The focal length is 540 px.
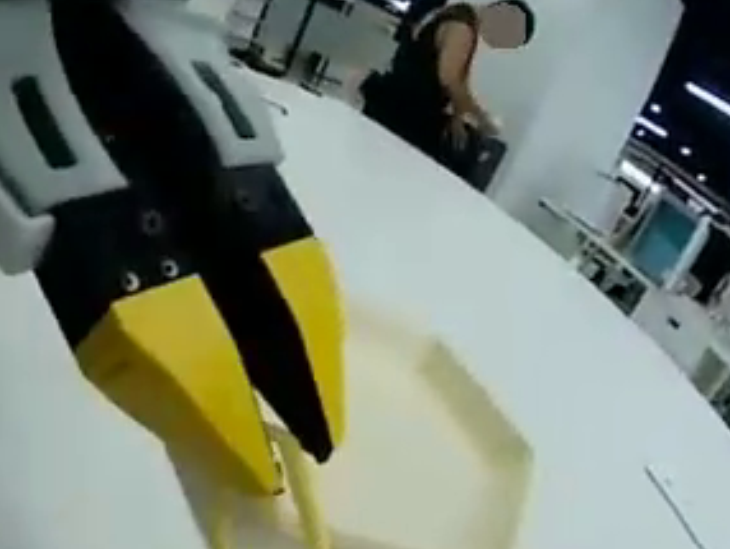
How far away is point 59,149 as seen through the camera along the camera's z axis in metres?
0.090

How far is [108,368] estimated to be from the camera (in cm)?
8.9

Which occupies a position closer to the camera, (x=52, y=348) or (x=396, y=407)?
(x=52, y=348)

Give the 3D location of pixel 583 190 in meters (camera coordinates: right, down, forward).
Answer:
(1.167, -0.459, 2.673)

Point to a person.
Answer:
[447, 47]

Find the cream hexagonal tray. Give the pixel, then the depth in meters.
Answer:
(437,453), 0.310 meters

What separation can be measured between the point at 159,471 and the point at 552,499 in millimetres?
273

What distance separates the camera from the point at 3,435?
0.588ft

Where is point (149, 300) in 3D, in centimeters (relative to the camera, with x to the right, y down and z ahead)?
(-3.8, 0.4, 9.0)

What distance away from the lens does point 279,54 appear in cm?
596.1

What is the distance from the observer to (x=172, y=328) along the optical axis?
3.59 inches

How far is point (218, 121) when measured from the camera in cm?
12.5

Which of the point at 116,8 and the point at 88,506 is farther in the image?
the point at 88,506

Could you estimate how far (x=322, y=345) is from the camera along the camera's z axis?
0.390ft

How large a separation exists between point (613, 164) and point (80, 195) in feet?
12.420

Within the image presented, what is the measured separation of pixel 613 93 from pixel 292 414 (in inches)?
139.05

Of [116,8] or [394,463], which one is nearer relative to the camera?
[116,8]

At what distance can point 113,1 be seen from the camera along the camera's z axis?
117 millimetres

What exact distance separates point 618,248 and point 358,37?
420.9cm
